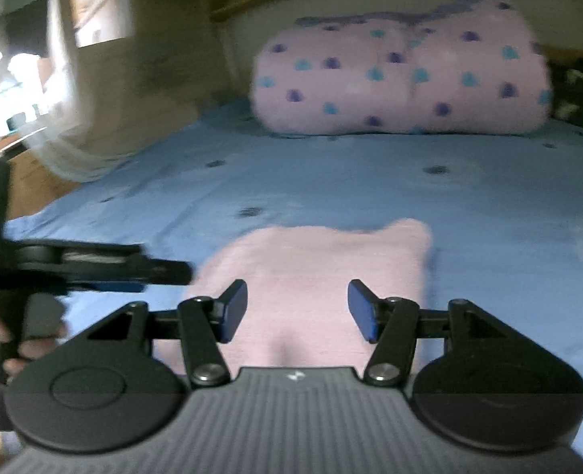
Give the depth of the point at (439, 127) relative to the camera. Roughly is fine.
About 66 centimetres.
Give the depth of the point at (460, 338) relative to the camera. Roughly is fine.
About 7 centimetres.
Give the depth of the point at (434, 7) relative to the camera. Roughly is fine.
About 86 centimetres.
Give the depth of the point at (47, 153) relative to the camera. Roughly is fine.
About 73 centimetres.
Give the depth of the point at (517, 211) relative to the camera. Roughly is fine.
About 34 centimetres.
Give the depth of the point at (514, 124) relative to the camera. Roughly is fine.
About 55 centimetres.
